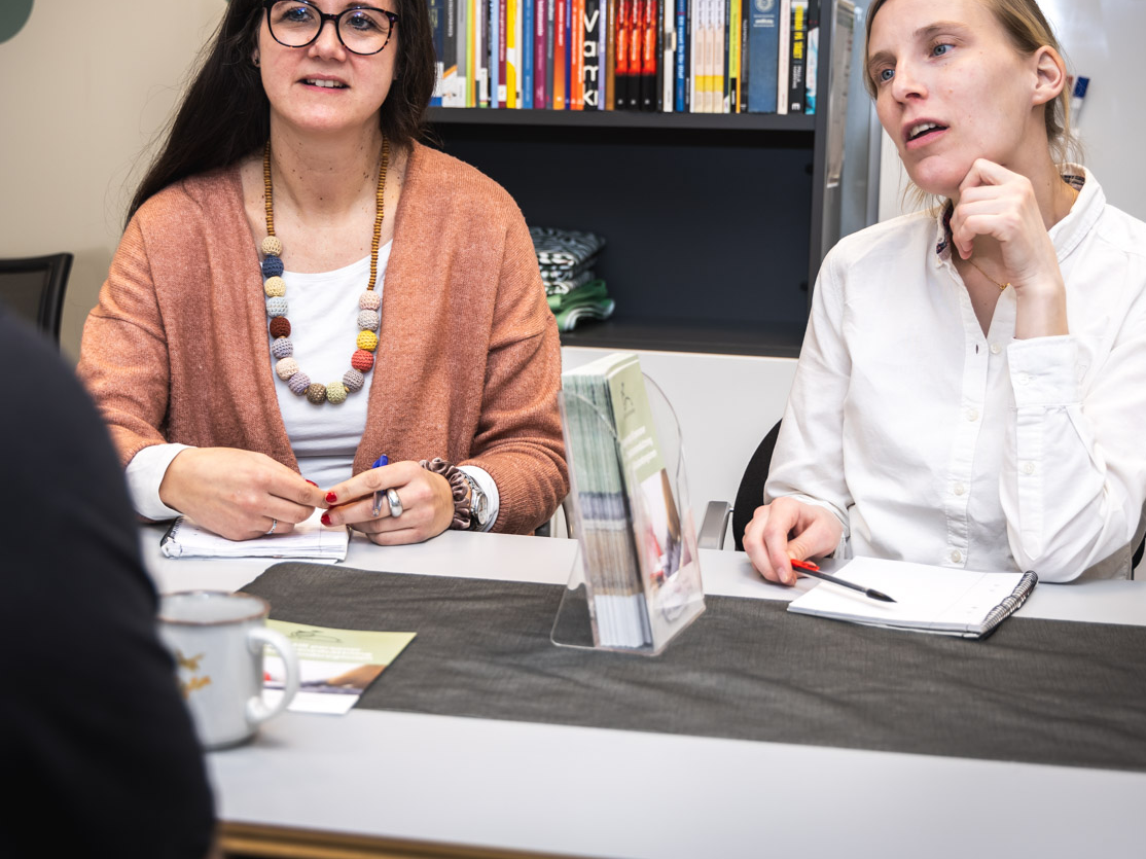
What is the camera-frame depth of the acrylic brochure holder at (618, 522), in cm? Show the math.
Edge pixels: (636, 358), (625, 653)
True size across the line of sight ~ 26.0 cm
Size in the image = sqrt((636 - 625)**2 + (653 - 358)**2) = 295 px
Focal length ~ 1270 px
Distance from the camera = focal length * true size / size in the image = 1270 * 26.0 / 295 = 111.9 cm
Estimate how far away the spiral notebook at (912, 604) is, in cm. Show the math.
Edge pixels: (788, 607), (1036, 575)
True size across the line of sight ~ 24.5 cm
Size in the image = sqrt((1036 - 788)**2 + (607 - 575)**2) = 250 px
Distance from the camera = focal length * true size / size in the image = 1270 * 24.5 / 250 = 124.5 cm
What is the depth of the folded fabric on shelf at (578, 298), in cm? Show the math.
Edge pixels: (548, 303), (607, 287)
True size across the line of sight ~ 13.7 cm
Size in the image = sqrt((607 - 548)**2 + (303 - 287)**2) = 61 px
Distance from the camera = focal length * true size / size in the image = 1270 * 13.7 / 61 = 285.2 cm
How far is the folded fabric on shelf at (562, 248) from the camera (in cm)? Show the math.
Edge pixels: (531, 238), (605, 241)
True size across the line of sight ~ 16.8 cm
Size in the image = sqrt((605 - 531)**2 + (241 - 238)**2) = 74 px
Distance from the camera = focal length * true size / size in the image = 1270 * 16.8 / 74 = 288.3 cm
